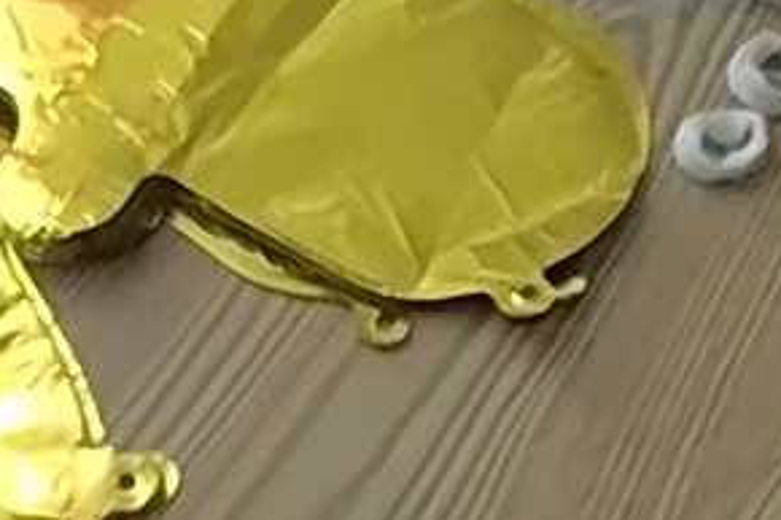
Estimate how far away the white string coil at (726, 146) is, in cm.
43.7
